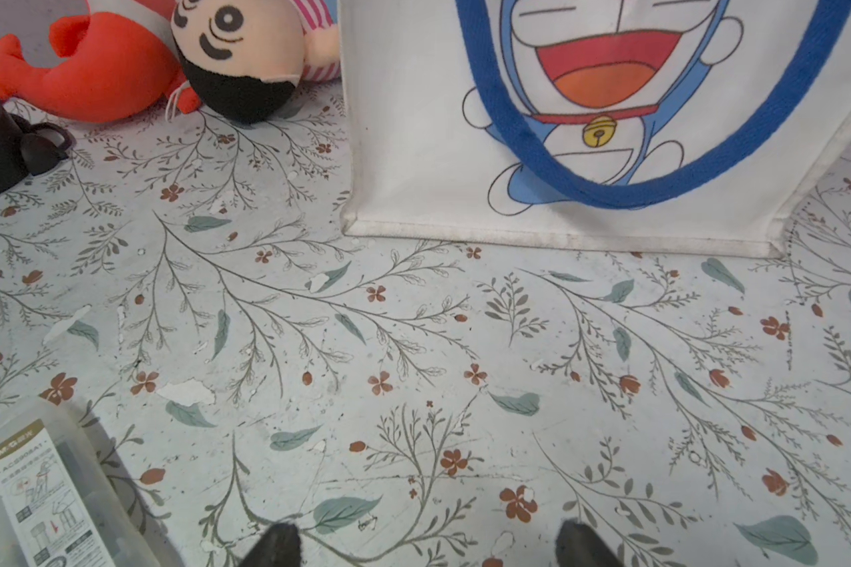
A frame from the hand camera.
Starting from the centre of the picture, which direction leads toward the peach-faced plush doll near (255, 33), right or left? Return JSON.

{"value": "left"}

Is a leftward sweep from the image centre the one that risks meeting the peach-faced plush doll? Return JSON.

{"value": "yes"}

